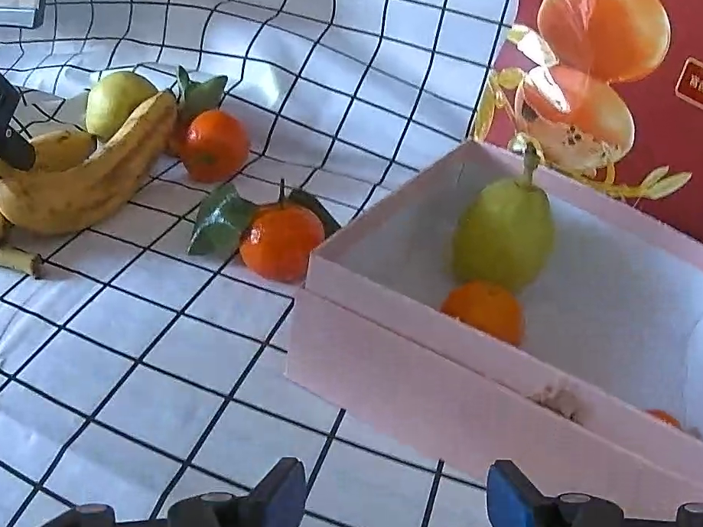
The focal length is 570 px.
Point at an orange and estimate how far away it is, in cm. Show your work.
Position in the image: (482, 306)
Endpoints: (454, 290), (524, 324)
Size in pixels = sqrt((524 - 454)^2 + (324 - 290)^2) = 78 px
Real size: about 3.9 cm
Distance from the camera = focal length * real size / size in pixels = 570 * 3.9 / 78 = 28.5 cm
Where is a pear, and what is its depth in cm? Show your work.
Position in the image: (507, 233)
Endpoints: (477, 195), (546, 263)
Size in pixels = sqrt((546 - 477)^2 + (263 - 195)^2) = 97 px
Real size: about 5.4 cm
Distance from the camera = focal length * real size / size in pixels = 570 * 5.4 / 97 = 31.7 cm
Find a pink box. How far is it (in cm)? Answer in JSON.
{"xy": [635, 313], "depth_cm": 36.0}
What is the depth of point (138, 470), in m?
0.201
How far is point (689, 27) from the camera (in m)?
0.275
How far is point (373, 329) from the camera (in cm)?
21.7
